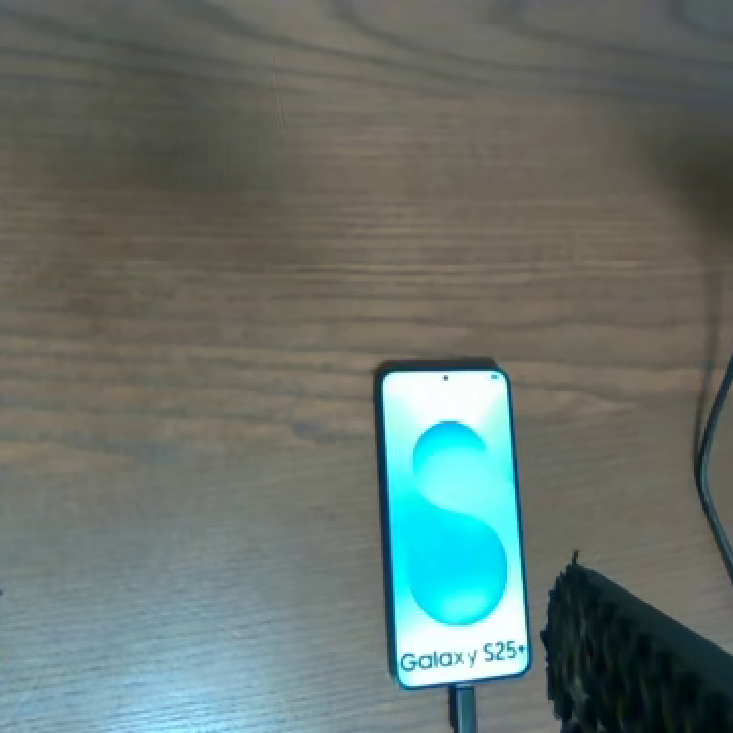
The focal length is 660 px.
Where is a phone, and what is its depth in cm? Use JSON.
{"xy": [444, 424], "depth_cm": 34.0}
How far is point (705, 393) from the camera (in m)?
0.395
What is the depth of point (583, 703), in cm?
8.6
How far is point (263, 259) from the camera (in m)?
0.339
